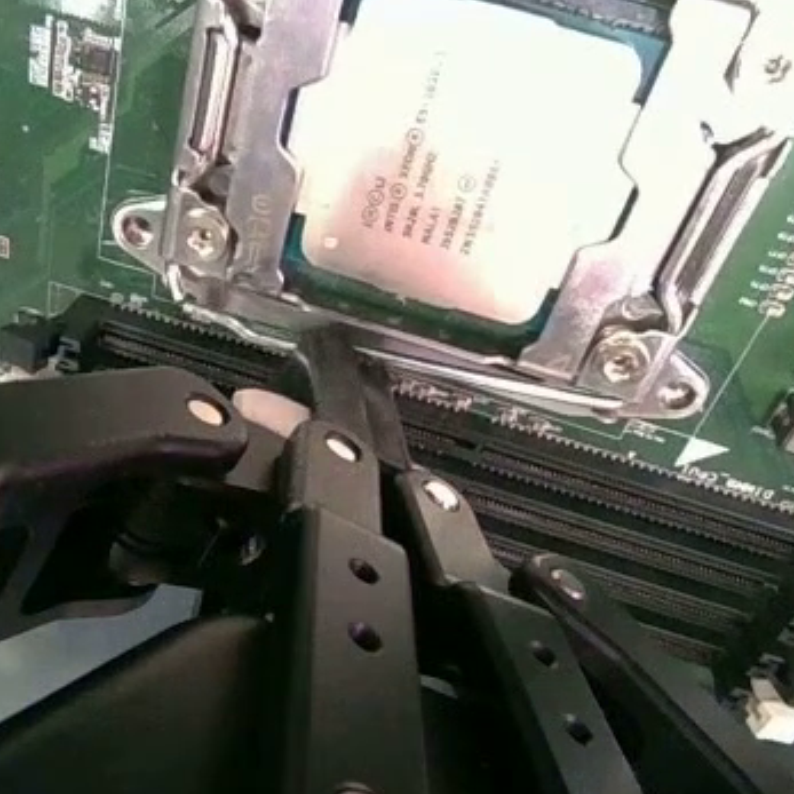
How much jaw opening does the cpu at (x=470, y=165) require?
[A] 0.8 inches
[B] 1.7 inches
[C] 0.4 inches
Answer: B
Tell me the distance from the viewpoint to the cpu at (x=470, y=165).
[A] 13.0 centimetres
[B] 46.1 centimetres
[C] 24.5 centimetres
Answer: A
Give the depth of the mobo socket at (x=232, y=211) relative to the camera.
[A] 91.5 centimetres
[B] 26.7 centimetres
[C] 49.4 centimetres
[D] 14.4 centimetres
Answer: D
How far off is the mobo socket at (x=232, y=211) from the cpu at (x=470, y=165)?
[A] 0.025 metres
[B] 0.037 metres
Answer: B
